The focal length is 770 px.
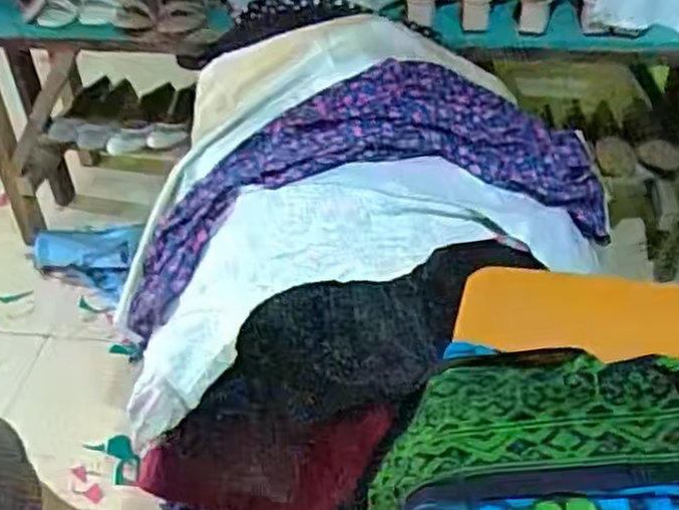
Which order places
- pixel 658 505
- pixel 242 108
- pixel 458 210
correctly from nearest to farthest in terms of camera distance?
pixel 658 505, pixel 458 210, pixel 242 108

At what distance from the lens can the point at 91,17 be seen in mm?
1516

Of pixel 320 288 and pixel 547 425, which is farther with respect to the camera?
pixel 320 288

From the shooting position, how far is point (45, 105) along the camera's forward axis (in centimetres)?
182.4

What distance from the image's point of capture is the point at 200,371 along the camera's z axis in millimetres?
935

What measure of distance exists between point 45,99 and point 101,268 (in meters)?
0.43

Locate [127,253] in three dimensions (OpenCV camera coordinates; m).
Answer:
(-0.492, -0.004, 1.790)

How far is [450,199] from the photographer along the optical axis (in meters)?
1.01

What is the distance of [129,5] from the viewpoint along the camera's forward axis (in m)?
1.49

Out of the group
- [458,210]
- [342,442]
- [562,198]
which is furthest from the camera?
[562,198]

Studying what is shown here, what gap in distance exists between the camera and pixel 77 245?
186.1 centimetres

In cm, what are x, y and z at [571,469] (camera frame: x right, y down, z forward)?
(18.7, 17.3, 62.6)

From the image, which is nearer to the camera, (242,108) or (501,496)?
(501,496)

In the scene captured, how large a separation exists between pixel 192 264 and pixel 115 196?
1160 millimetres

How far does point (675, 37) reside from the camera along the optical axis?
53.81 inches

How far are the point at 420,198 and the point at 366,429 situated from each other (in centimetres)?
30.6

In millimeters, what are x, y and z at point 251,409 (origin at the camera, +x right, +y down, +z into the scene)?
(-105, 182, 914)

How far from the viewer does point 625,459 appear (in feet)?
2.07

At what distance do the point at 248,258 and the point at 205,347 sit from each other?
0.12m

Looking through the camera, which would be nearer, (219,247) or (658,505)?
(658,505)

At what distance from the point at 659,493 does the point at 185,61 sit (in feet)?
4.00

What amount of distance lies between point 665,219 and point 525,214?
2.228 feet

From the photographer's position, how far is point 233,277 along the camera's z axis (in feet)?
3.15
